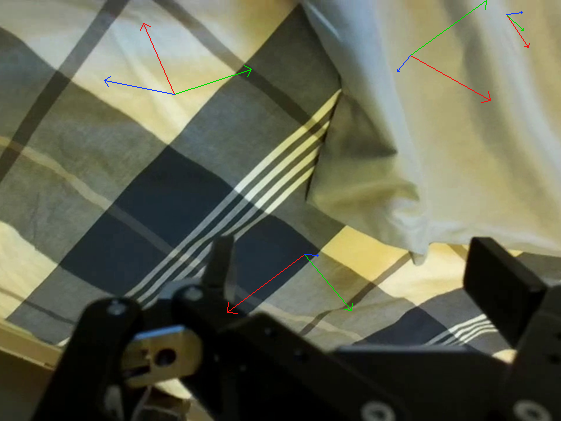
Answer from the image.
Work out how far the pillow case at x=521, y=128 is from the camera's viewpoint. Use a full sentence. The distance from the camera to the pillow case at x=521, y=128 is 30.9 centimetres.
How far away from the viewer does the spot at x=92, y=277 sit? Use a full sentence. The spot at x=92, y=277 lies at roughly 38.7 centimetres from the camera.
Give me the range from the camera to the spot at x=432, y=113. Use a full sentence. In this image, the depth of the spot at x=432, y=113 is roughly 29.2 centimetres.
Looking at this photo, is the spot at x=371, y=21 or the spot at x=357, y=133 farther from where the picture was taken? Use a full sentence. For the spot at x=371, y=21 versus the spot at x=357, y=133, the deeper object is the spot at x=357, y=133.
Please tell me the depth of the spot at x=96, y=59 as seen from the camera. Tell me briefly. The depth of the spot at x=96, y=59 is 27.2 centimetres.
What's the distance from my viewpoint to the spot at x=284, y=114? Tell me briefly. The depth of the spot at x=284, y=114 is 30.0 centimetres.
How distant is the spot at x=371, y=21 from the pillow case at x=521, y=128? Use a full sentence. The real-world distance between the pillow case at x=521, y=128 and the spot at x=371, y=21 is approximately 14.2 centimetres.
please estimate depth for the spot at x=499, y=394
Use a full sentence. Looking through the camera, the spot at x=499, y=394 is about 7.5 centimetres away.
